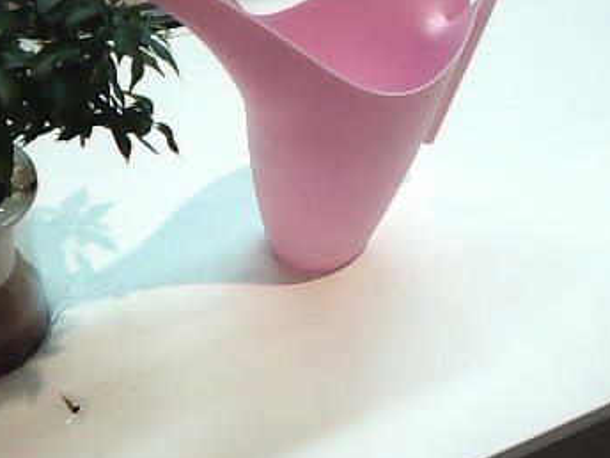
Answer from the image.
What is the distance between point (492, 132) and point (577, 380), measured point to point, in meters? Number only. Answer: 0.289
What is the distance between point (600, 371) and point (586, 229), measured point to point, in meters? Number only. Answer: 0.153
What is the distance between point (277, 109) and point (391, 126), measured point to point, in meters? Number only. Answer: 0.072
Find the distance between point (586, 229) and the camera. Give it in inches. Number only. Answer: 28.4
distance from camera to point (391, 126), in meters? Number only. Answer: 0.506
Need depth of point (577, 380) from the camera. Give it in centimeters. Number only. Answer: 60.4
